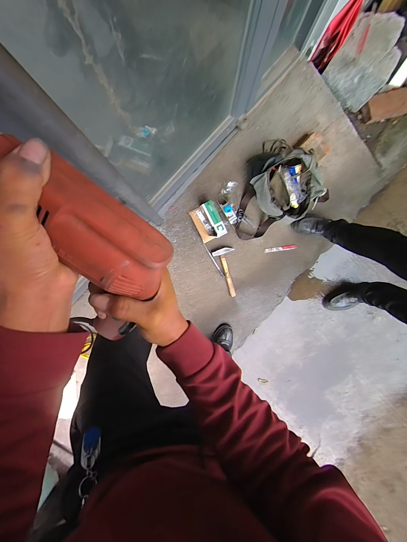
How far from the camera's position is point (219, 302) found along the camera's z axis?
3.715 feet

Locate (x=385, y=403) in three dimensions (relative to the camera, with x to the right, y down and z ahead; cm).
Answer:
(79.5, 58.1, 98.3)

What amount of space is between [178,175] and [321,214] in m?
0.661

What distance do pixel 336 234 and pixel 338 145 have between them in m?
0.359

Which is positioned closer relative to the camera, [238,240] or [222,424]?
[222,424]

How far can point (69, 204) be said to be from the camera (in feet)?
0.557

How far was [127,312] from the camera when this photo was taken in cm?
21.8

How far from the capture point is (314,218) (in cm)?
98.7

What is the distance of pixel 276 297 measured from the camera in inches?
45.24

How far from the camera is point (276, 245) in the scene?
1.077 meters

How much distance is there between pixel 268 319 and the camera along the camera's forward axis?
117.8cm

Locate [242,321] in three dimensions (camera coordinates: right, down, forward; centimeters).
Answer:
(20.2, 25.8, 116.2)

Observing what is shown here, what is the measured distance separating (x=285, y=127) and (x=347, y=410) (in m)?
1.284

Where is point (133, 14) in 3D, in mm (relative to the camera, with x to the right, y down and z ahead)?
(-284, -1044, 915)

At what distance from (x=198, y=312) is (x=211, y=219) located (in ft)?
1.483

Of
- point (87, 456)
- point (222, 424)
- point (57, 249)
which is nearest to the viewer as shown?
point (57, 249)

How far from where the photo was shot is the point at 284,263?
1.098m

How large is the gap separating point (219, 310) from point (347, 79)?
1.053 m

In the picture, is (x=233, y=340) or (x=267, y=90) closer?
(x=267, y=90)

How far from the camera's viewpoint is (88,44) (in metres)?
0.943

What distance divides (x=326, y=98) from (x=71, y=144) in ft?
3.281

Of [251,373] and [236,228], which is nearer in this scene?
[236,228]

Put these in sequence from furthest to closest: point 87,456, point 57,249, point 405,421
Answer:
point 405,421, point 87,456, point 57,249
